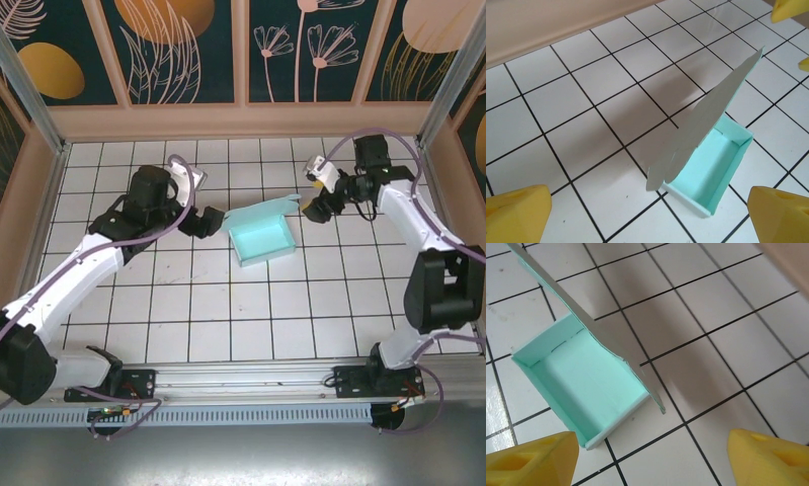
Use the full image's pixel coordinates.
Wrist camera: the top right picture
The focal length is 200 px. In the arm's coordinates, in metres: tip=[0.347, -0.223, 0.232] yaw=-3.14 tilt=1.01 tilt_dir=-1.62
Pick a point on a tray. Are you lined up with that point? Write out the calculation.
Tray: at (713, 170)
Going straight down, the gripper lands at: (636, 227)
Error right in the image: about 0.126 m
Error up in the image: about 0.085 m
Image right, in the arm's axes = (cos(yaw), sin(yaw)) = (cos(-3.14), sin(-3.14)) = (-1.000, -0.002)
Image up, in the arm's axes = (-sin(yaw), cos(yaw)) = (0.002, -1.000)
Move = error right * image right + error up * image up = 0.126 * (-1.000, -0.002) + 0.085 * (0.002, -1.000) = (-0.126, -0.085) m
Goal = tip + move = (0.347, -0.223) + (-0.126, -0.085) = (0.221, -0.308) m
Length of the move = sqrt((-0.126)^2 + (-0.085)^2) = 0.152 m
Lined up (within 0.02 m)? 0.152 >= 0.02, so no
